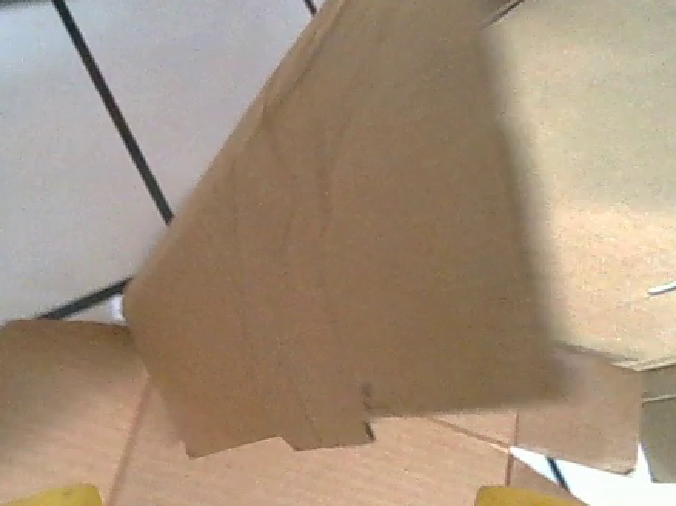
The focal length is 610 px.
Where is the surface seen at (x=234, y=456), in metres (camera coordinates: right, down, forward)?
(-0.032, 0.063, 0.182)

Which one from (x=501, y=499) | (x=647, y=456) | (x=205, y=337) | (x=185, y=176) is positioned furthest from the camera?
(x=647, y=456)

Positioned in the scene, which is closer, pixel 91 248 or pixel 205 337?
pixel 205 337

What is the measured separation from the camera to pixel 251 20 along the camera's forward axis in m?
0.239

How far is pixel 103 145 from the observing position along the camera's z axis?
0.192m

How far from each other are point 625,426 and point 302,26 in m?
0.217

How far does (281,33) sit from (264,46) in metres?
0.012

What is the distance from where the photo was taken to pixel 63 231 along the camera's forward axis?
0.177m

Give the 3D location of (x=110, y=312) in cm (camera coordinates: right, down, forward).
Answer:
(-6.8, 1.8, 17.6)

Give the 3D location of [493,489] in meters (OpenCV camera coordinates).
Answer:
(0.022, 0.034, 0.087)

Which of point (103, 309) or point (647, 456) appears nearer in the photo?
point (103, 309)

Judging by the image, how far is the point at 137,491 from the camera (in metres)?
0.165

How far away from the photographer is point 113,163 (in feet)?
0.628

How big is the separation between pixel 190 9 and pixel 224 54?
20 mm

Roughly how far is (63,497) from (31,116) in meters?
0.141

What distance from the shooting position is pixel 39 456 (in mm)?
154

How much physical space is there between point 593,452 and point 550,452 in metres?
0.024

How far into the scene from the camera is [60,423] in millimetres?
160

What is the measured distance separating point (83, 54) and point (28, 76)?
0.021 m

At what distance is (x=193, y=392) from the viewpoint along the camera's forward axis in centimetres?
15.1

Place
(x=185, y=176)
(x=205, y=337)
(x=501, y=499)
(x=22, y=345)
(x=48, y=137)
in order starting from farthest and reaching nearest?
(x=185, y=176) → (x=48, y=137) → (x=22, y=345) → (x=205, y=337) → (x=501, y=499)

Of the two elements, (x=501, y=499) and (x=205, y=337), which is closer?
(x=501, y=499)

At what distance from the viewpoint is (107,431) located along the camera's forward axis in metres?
0.165
